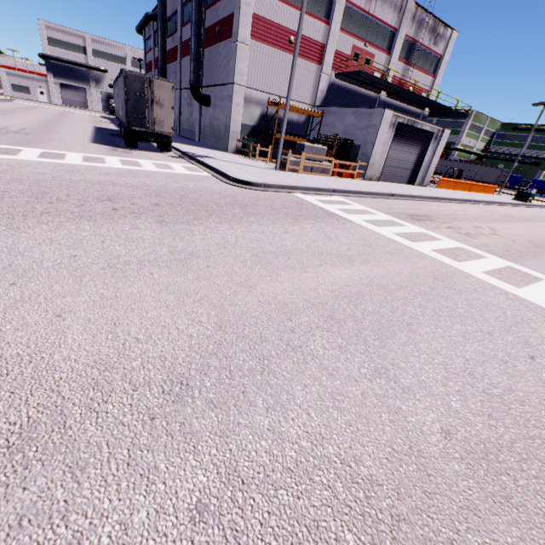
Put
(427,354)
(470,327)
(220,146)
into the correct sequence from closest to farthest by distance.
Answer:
(427,354)
(470,327)
(220,146)

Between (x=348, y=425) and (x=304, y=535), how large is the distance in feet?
3.06

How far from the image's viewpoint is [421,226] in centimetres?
1084

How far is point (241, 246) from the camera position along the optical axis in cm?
582

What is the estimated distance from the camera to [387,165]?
22469 mm

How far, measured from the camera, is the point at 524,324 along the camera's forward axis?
15.8 ft

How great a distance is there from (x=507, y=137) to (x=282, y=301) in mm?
97933

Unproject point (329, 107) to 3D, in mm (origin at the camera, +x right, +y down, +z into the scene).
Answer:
(4910, -14286, 23625)

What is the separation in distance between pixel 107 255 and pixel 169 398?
122 inches

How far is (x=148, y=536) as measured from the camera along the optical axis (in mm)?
1606

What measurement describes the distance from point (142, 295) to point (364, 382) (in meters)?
2.99

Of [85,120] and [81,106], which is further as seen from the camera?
[81,106]

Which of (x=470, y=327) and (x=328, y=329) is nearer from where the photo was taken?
(x=328, y=329)

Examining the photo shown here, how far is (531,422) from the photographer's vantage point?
2861 millimetres

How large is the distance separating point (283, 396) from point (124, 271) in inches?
121

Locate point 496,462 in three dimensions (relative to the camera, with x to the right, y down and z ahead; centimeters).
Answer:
(196, 167, 239)

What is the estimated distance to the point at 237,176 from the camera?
12.3 metres

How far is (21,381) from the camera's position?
233 centimetres

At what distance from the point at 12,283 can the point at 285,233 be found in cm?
528

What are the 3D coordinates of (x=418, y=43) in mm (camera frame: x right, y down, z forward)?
(14780, -23140, 27578)

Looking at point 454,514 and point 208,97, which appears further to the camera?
point 208,97

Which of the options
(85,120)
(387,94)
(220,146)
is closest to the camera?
(220,146)

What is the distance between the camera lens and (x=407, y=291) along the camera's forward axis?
521 cm
